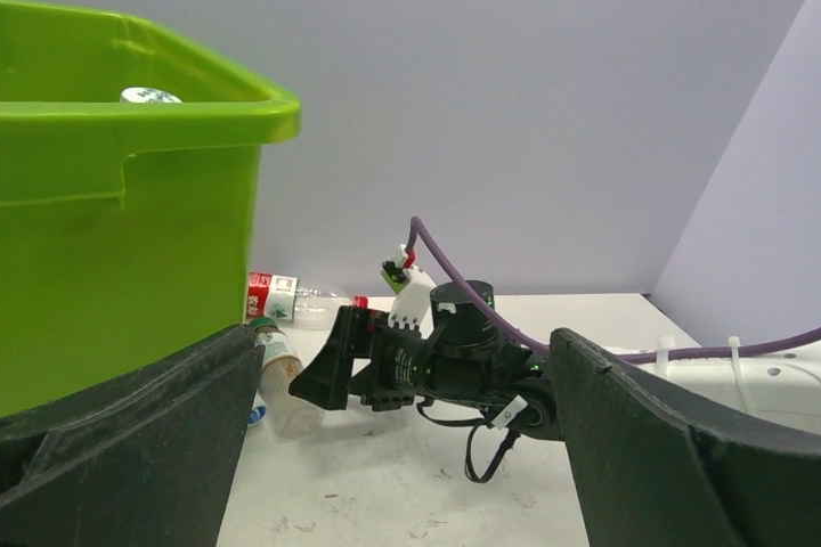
[request] Distance from the jaw tips to the bottle at <294, 415> along the approach axis in mm? A rough figure will do.
[reply] 144 millimeters
[request] What is the depth gap between the gripper fingertips and the tall lime-green plastic bin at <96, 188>, along the approach direction only in mm? A rough figure will do.
[reply] 91 millimeters
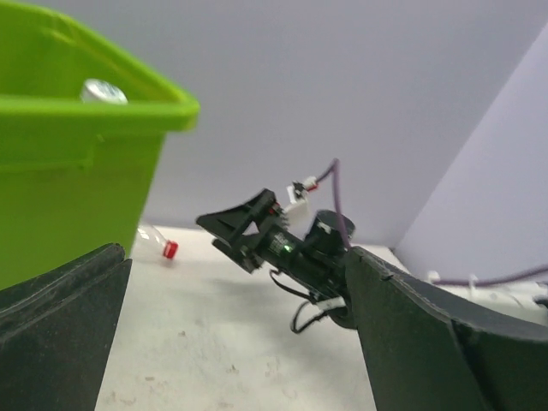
[request] Distance from the jaw tips to the tall lime-green plastic bin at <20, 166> along the approach axis in mm? A rough figure will do.
[reply] 80 millimeters
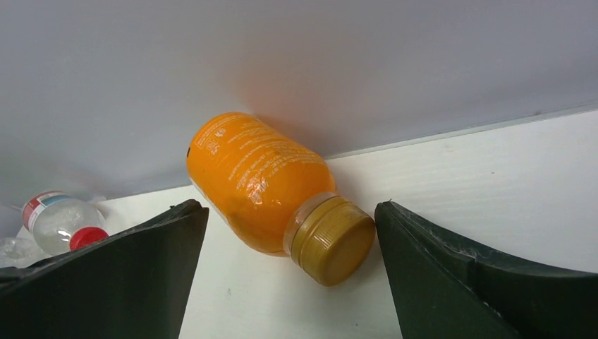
[request] Distance from the jaw tips to the bottle at <262, 178> along the approach axis in mm? A rough figure will do.
[reply] 6 millimeters
